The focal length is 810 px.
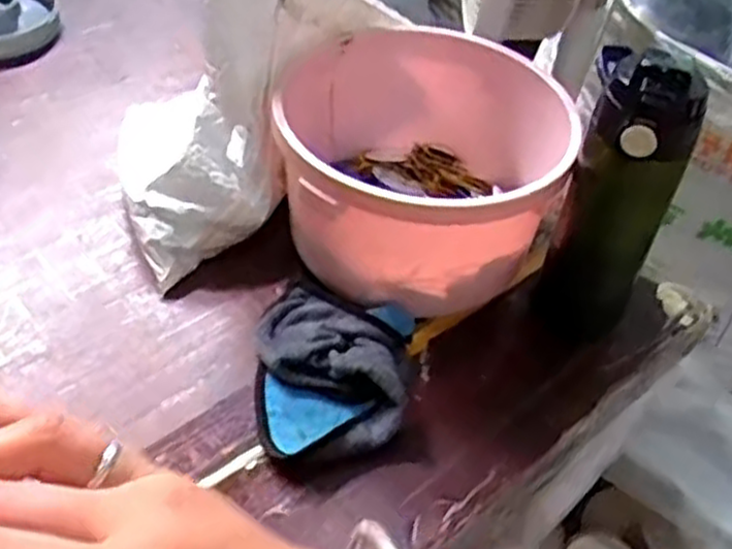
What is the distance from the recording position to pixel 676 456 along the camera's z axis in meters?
0.739

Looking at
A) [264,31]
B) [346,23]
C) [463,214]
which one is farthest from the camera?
[346,23]

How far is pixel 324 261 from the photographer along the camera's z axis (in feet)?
2.001

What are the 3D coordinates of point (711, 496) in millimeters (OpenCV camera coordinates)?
(309, 199, 719)

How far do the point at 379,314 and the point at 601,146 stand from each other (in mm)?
193

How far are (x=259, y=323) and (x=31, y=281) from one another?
18.1cm

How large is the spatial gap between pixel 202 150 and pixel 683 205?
0.638 meters

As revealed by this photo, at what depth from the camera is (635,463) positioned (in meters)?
0.734

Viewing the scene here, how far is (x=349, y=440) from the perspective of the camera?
532mm

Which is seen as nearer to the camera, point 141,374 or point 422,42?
point 141,374

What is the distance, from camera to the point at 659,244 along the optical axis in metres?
1.071

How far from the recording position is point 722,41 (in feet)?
3.051

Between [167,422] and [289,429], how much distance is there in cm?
8.1

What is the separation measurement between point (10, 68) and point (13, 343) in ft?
1.222

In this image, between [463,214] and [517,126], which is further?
[517,126]

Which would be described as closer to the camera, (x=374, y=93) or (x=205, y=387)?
(x=205, y=387)

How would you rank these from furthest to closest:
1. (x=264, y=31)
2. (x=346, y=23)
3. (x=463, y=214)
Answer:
1. (x=346, y=23)
2. (x=264, y=31)
3. (x=463, y=214)

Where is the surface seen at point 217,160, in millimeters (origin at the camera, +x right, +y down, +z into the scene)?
(-116, -89, 629)

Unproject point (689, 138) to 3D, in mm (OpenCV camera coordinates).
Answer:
(201, -85, 498)

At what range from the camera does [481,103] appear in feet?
2.247

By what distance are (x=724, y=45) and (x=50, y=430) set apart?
0.915m

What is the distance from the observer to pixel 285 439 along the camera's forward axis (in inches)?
21.14

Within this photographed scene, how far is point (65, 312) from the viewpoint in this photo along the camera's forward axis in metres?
0.602
